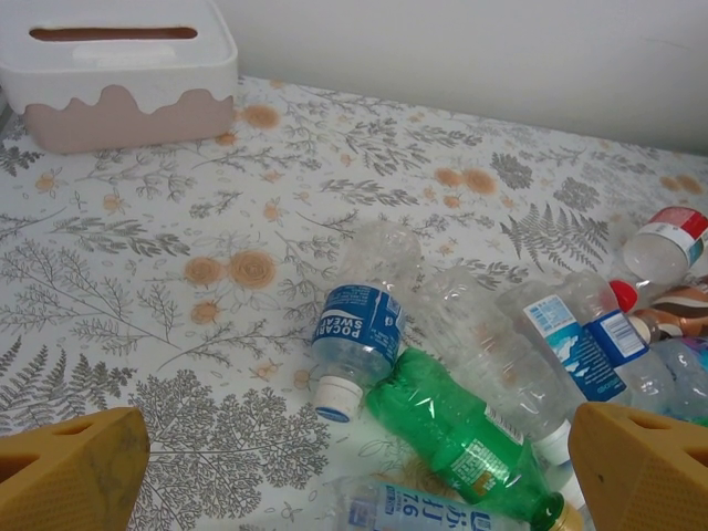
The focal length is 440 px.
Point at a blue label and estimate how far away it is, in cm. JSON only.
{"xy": [360, 314], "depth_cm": 30.7}
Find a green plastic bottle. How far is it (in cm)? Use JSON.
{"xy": [468, 445], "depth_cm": 28.1}
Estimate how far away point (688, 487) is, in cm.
6.2
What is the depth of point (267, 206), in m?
0.42
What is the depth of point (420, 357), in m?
0.32
